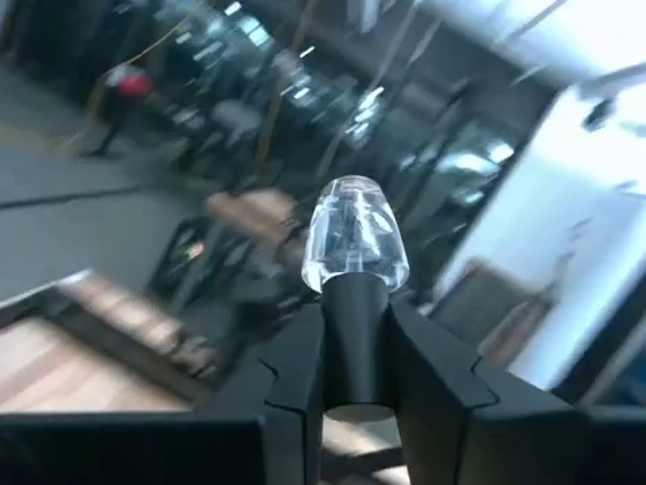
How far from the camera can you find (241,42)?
4522 mm

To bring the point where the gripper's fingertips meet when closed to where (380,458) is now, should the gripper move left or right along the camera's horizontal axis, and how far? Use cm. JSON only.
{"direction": "right", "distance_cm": 7.7}

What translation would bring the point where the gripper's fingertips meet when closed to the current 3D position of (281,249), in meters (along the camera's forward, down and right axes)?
(1.783, 0.013, -0.187)

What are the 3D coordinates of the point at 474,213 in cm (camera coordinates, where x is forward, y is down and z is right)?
(458.6, -30.2, 158.6)

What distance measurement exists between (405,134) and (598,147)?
1906 millimetres

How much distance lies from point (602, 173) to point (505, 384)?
517.8 cm

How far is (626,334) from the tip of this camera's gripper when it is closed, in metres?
0.61

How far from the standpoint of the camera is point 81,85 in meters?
4.68

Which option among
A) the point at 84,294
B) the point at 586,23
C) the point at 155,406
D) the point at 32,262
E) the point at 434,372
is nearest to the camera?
the point at 434,372

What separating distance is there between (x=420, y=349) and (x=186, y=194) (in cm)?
502.6

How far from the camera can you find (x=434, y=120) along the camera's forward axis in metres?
4.53

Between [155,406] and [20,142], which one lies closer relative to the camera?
[155,406]

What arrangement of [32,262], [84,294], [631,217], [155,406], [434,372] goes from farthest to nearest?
[631,217] > [32,262] > [84,294] > [155,406] > [434,372]

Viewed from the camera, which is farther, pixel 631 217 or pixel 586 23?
pixel 631 217

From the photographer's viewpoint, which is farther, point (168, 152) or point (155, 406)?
point (168, 152)

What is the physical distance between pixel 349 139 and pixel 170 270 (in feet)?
8.49

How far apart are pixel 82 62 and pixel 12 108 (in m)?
0.87

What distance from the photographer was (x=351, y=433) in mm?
780

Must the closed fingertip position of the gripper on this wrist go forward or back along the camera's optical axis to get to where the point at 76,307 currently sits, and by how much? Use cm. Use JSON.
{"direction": "forward", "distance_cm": 58.0}

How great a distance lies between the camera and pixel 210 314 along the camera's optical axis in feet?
8.27

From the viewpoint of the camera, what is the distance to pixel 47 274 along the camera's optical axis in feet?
7.39

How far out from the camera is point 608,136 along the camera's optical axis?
433.7 centimetres

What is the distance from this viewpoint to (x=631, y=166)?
14.192 feet

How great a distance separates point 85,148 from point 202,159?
1.16m

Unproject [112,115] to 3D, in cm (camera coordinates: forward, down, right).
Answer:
(458.6, -134.9, -223.8)

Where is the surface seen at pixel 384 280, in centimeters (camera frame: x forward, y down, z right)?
(10.3, 0.9, 1.4)

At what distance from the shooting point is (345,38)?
14.713ft
